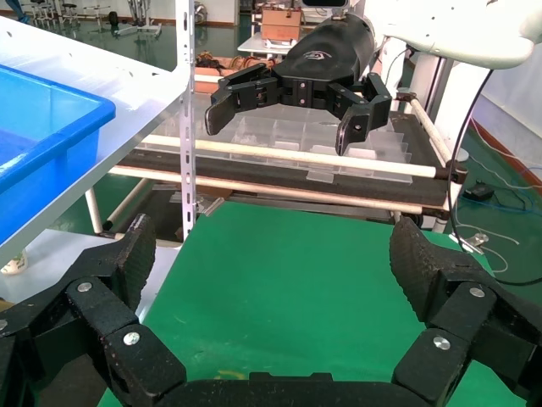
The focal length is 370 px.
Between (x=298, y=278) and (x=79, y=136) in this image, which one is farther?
(x=298, y=278)

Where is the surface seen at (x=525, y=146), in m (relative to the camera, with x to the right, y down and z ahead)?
(1.893, -0.425, 2.814)

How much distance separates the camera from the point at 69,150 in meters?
0.33

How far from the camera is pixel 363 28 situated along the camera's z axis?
0.38 m

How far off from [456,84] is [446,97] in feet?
0.22

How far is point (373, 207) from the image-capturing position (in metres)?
1.01

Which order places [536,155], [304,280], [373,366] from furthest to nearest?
[536,155] > [304,280] > [373,366]

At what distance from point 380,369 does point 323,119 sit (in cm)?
91.4

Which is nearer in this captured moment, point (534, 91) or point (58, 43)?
point (58, 43)

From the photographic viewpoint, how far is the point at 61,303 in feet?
0.34

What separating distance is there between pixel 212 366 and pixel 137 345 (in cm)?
45.8

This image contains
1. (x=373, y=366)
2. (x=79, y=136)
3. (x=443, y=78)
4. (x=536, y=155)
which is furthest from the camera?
(x=536, y=155)

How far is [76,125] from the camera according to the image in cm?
32.1

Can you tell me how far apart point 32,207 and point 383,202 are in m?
0.86

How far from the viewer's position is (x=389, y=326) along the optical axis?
587 mm

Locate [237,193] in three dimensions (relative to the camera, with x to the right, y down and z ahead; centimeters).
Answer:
(-10.1, -2.9, 110.1)

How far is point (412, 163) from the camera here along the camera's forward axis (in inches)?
41.00

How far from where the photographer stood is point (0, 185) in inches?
9.36

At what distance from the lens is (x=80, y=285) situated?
0.10 meters

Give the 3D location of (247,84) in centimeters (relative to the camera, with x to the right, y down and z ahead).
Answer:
(-2.1, -10.4, 32.3)

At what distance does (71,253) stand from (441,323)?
89.1 centimetres

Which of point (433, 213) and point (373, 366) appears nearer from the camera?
point (373, 366)

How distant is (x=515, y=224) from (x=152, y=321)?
8.128ft
